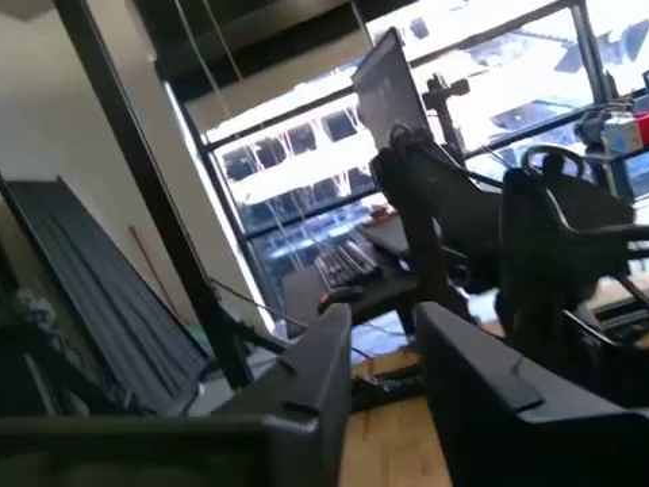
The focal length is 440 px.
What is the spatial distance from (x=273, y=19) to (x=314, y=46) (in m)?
0.356

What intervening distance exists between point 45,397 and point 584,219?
296.4 centimetres

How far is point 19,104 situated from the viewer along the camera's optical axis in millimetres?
3084

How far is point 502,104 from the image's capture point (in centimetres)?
337.4

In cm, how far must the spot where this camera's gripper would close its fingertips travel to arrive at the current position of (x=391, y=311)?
97.9

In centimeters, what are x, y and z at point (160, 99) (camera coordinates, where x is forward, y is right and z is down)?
(353.4, -129.3, -114.0)

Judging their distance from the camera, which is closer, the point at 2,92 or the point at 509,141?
the point at 2,92

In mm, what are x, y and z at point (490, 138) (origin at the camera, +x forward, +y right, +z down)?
(3442, 1333, -842)

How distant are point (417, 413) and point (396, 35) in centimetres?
82.8

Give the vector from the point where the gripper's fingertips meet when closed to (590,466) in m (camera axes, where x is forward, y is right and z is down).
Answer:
(-0.066, 0.010, 0.004)

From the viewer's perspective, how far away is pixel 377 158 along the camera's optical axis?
1.679ft

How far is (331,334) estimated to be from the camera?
8.4 centimetres

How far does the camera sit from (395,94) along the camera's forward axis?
1185mm

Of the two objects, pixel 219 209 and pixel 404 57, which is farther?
pixel 219 209

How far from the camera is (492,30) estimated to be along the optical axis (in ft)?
10.701

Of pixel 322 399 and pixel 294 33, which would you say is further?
pixel 294 33

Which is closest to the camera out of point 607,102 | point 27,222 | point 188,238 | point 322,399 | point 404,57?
point 322,399

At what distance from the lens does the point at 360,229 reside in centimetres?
155.2

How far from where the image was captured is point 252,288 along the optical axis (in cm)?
387.8

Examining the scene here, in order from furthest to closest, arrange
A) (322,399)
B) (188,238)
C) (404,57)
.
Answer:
1. (404,57)
2. (188,238)
3. (322,399)

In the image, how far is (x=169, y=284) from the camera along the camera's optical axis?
12.605 ft

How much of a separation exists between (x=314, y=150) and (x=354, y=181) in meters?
0.424

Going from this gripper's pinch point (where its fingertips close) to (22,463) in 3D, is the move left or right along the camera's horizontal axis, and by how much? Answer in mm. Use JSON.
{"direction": "left", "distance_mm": 41}

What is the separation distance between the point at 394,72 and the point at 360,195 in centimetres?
255.1

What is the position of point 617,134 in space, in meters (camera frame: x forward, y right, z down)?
(2.024, 1.416, -0.527)

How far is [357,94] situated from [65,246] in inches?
82.99

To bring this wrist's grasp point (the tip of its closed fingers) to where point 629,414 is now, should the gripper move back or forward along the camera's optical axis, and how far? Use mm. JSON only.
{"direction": "back", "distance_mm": 71}
